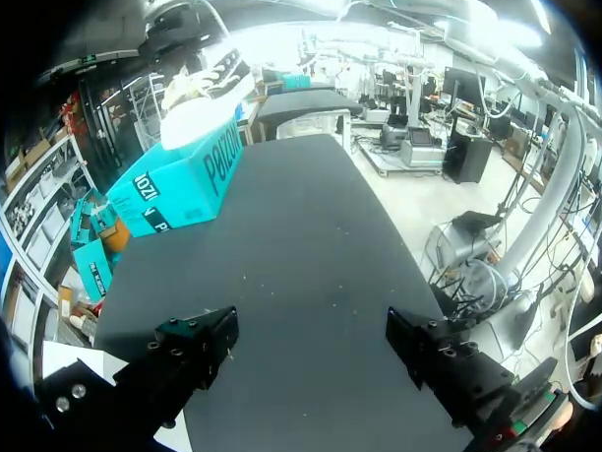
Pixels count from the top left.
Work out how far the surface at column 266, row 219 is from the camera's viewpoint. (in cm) The z-distance from the camera to the surface at column 266, row 219 is 42.3 cm.
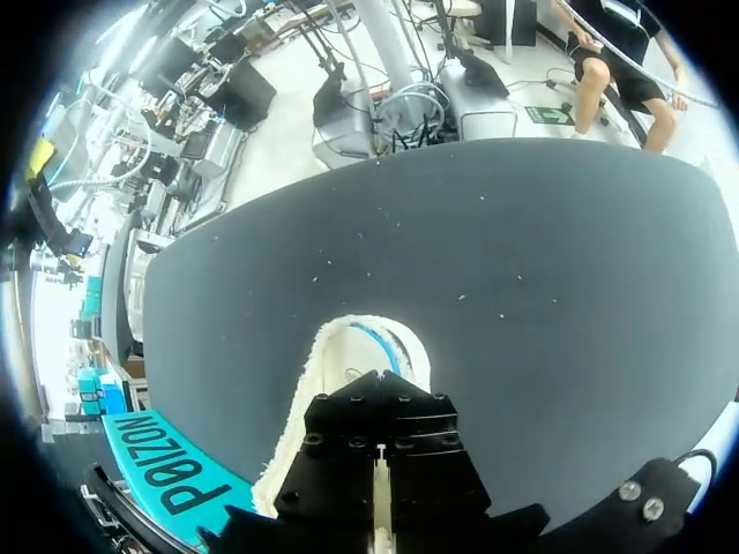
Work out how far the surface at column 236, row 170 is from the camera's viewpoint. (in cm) The z-distance from the camera to the surface at column 236, row 170 is 142.3 cm.
